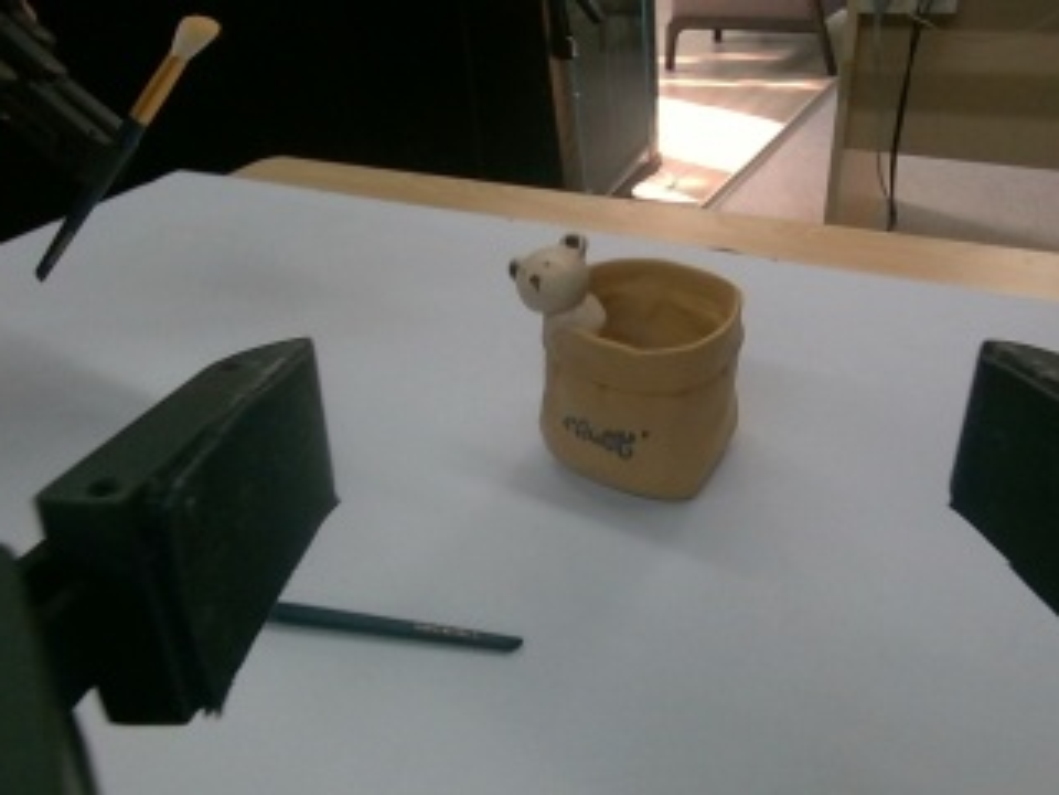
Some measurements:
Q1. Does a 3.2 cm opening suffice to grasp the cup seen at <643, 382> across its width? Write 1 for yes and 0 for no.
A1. 0

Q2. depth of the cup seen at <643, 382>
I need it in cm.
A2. roughly 26.2 cm

